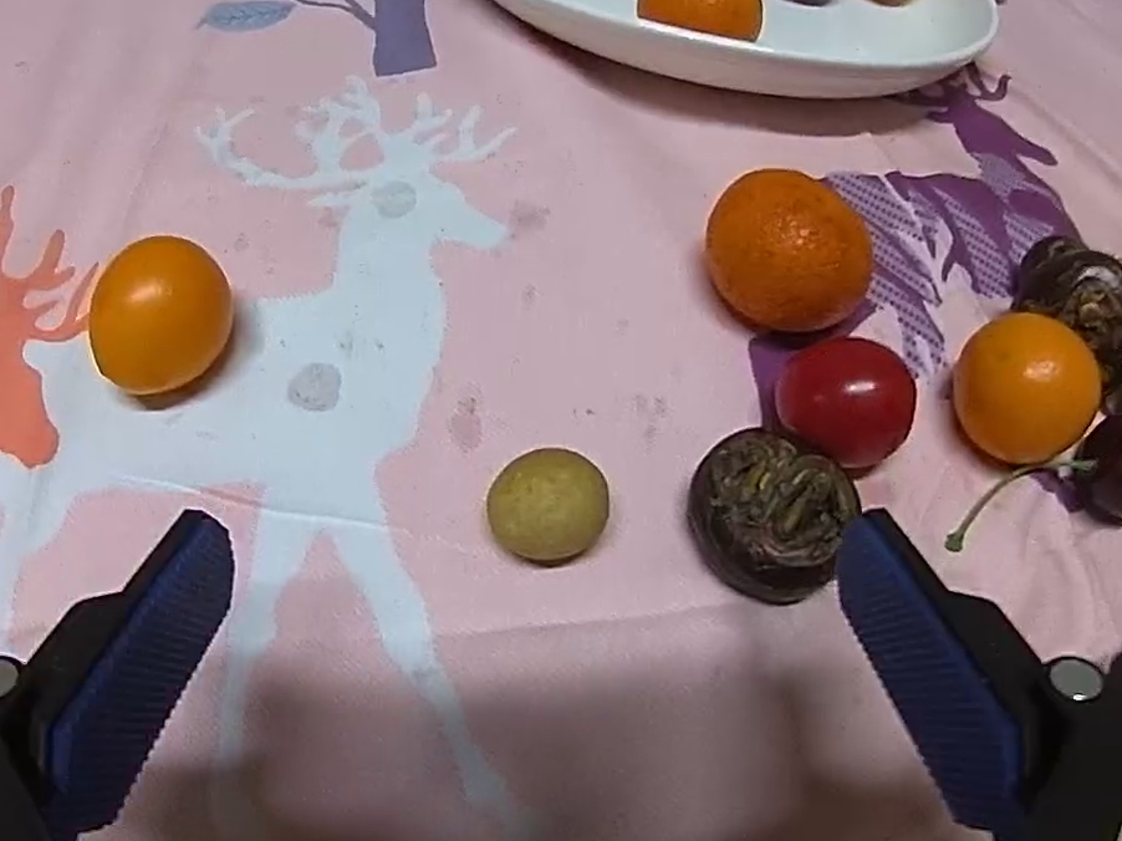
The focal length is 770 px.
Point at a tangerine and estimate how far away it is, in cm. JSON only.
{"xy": [785, 249], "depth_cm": 17.2}
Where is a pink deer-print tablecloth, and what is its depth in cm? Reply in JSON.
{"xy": [360, 263], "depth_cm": 20.4}
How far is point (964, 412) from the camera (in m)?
0.16
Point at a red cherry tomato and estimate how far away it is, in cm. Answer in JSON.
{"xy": [848, 398], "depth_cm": 15.3}
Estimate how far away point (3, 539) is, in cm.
14.0
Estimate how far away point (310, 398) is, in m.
0.17
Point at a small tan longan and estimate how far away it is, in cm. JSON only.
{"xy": [547, 505], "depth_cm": 14.2}
